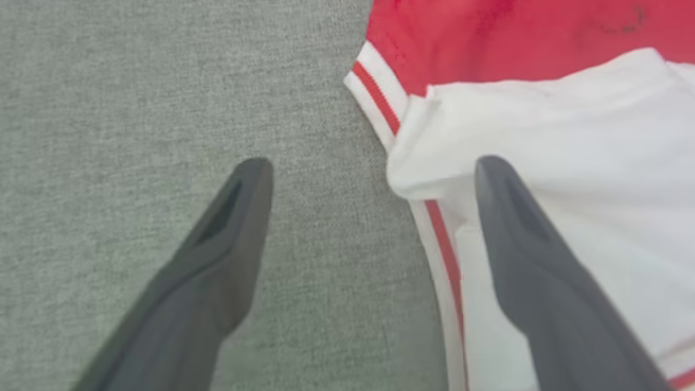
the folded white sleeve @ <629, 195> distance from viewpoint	14 cm
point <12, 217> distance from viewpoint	16 cm
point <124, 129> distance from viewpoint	17 cm
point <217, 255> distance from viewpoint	8 cm
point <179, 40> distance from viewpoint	18 cm
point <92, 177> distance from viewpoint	17 cm
